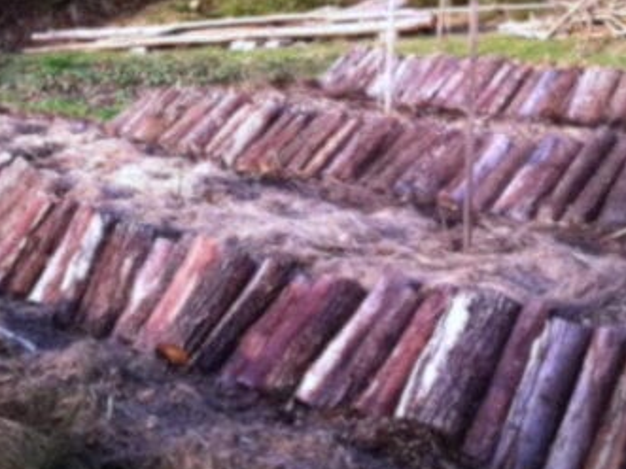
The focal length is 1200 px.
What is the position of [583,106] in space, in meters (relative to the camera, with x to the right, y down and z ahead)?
(1.83, -0.87, 8.30)

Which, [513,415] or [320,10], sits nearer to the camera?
[513,415]

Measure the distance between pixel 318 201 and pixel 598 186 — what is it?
153 cm

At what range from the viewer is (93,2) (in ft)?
60.7

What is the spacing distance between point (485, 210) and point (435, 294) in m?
1.94

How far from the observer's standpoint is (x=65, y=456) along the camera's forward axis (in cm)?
396

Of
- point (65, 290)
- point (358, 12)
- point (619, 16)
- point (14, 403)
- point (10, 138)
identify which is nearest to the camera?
point (14, 403)

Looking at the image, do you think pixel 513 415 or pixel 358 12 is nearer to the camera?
pixel 513 415

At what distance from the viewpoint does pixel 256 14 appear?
16.6 m

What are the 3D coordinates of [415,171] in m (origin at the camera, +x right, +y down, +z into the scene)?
(0.60, -0.37, 7.16)

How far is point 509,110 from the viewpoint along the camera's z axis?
8523 millimetres

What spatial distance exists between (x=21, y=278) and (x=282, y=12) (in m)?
11.0

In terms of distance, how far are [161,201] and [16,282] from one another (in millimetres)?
992

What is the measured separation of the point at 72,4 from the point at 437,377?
1513cm

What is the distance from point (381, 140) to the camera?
763cm

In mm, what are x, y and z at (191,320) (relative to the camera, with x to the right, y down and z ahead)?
(-519, 369, 5145)

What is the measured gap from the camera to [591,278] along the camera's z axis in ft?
16.3

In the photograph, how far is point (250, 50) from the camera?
14.8 meters

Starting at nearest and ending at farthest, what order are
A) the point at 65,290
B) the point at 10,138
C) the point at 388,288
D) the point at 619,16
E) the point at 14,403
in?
the point at 14,403 → the point at 388,288 → the point at 65,290 → the point at 10,138 → the point at 619,16

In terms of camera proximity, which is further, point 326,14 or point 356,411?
point 326,14

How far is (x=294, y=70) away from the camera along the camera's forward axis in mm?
12010

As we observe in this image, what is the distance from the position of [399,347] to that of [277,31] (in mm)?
10980

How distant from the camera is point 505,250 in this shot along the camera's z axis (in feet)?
18.8
